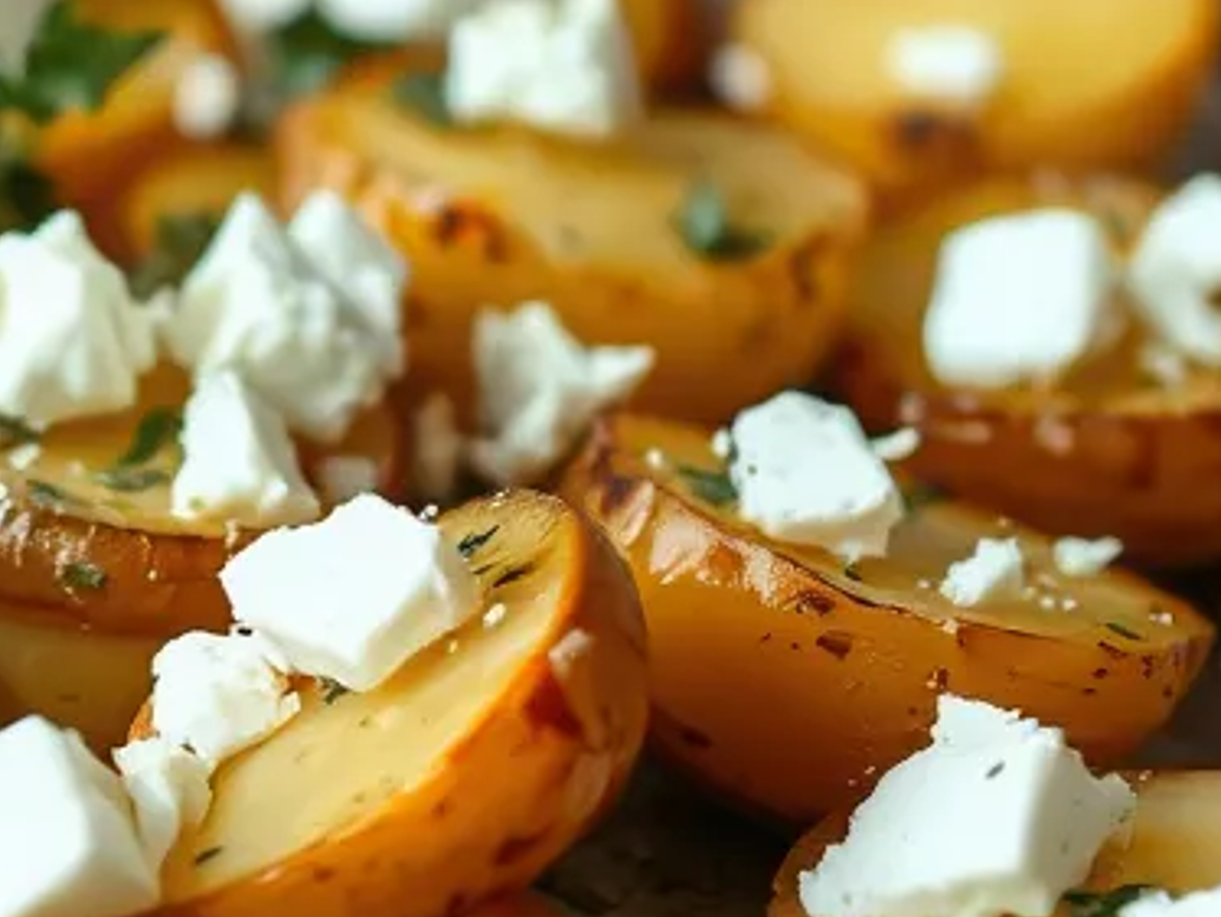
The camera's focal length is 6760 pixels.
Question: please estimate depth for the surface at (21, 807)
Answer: around 0.452 m

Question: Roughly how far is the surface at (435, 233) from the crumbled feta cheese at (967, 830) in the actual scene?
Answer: around 0.085 m

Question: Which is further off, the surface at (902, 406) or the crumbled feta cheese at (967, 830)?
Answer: the surface at (902, 406)

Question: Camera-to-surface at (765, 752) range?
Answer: around 0.495 m

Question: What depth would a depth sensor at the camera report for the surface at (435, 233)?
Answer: around 0.527 m

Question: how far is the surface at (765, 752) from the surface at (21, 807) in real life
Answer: around 0.071 m

